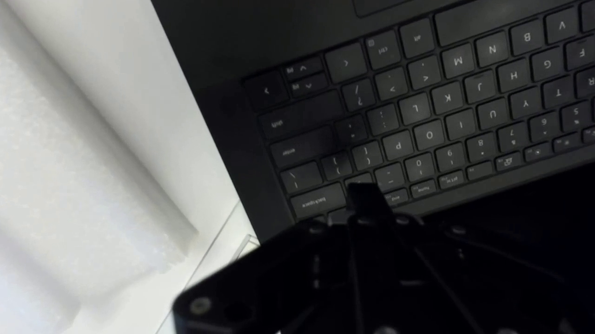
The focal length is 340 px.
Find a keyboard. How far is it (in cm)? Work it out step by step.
Position in the image: (424, 108)
Edge pixels: (412, 20), (462, 186)
Apparent size = sqrt((462 - 412)**2 + (186 - 20)**2) = 173 px
Physical size ~ 10.4 cm
Depth = focal length * physical size / apparent size = 340 * 10.4 / 173 = 20.4 cm
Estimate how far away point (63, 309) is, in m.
0.222
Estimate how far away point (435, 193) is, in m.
0.215
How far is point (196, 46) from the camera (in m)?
0.178
